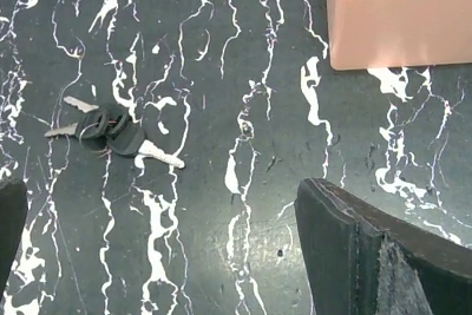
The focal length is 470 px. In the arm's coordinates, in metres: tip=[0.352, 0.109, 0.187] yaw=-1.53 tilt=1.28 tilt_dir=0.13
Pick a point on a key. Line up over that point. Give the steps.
Key: pixel (130, 142)
Going straight down, the gripper lands at: (239, 254)
Error right in the image ≈ -0.077 m
Error up in the image ≈ 0.084 m
Image right, in the arm's axes = (cos(yaw), sin(yaw)) = (cos(-1.53), sin(-1.53)) = (0.041, -0.999)
Image up, in the arm's axes = (-sin(yaw), cos(yaw)) = (0.999, 0.041)
Move = error right × image right + error up × image up = -0.077 × (0.041, -0.999) + 0.084 × (0.999, 0.041) = (0.081, 0.080) m
New position = tip + move = (0.352, 0.109) + (0.081, 0.080) = (0.433, 0.189) m
Distance to move = √(0.081² + 0.080²) = 0.114 m
Lined up before moving (within 0.02 m)? 0.114 ≥ 0.02, so no
